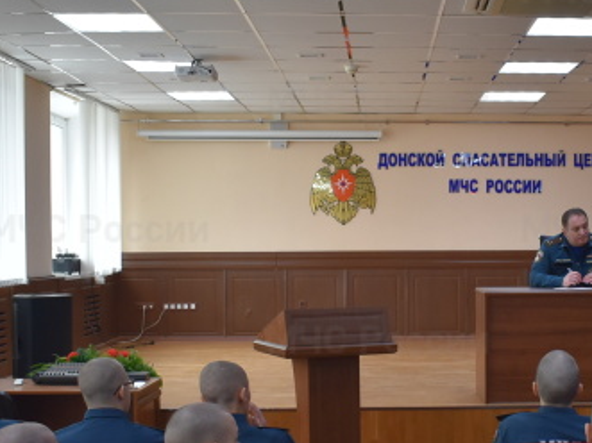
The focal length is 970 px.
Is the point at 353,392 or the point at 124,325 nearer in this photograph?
the point at 353,392

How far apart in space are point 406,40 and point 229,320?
6.53 meters

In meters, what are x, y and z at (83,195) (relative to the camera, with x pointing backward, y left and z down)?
(-13.20, 2.75, -0.32)

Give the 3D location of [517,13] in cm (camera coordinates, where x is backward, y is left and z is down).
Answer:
(-746, -172, -162)

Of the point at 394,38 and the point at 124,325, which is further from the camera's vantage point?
the point at 124,325

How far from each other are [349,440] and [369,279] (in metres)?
8.54

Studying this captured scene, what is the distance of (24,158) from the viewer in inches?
424

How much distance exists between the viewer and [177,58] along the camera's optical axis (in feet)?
33.1

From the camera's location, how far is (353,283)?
46.7ft

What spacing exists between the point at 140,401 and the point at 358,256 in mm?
7818

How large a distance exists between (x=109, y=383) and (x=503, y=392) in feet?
14.2

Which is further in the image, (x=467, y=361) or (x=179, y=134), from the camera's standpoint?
(x=179, y=134)

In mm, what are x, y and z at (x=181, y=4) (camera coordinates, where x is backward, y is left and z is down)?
(-7857, 870, -1688)

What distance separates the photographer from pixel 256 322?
14.3m

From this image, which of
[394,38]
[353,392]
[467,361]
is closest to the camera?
[353,392]

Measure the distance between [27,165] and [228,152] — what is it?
13.5ft

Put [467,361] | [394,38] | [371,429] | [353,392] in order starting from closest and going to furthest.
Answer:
[353,392], [371,429], [394,38], [467,361]

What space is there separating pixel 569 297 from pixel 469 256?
652cm

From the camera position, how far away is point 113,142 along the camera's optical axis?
14166 mm

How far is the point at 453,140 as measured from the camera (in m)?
14.2

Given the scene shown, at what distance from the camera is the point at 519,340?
754 cm

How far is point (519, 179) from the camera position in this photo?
1413 centimetres

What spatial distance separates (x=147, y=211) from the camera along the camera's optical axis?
14600mm
